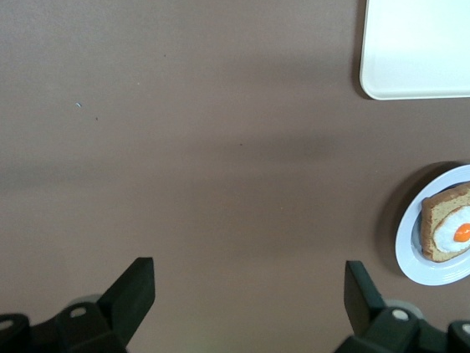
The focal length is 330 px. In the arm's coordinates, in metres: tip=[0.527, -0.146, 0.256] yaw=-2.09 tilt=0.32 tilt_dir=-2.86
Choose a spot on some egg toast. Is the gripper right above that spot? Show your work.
Egg toast: at (439, 207)
Spot straight below the gripper: (212, 144)
Error right in the picture ≈ 0.314 m
Error up in the picture ≈ -0.110 m
Picture right, in the arm's axes = (cos(yaw), sin(yaw)) = (cos(-2.09), sin(-2.09)) = (-0.496, -0.868)
Picture up, in the arm's axes = (-sin(yaw), cos(yaw)) = (0.868, -0.496)
Move = error right × picture right + error up × picture up = 0.314 × (-0.496, -0.868) + (-0.110) × (0.868, -0.496) = (-0.251, -0.218) m
Target = tip + move = (0.527, -0.146) + (-0.251, -0.218) = (0.276, -0.364) m
Length of the move = √((-0.251)² + (-0.218)²) = 0.332 m
Lined up (within 0.02 m)? 0.332 ≥ 0.02, so no
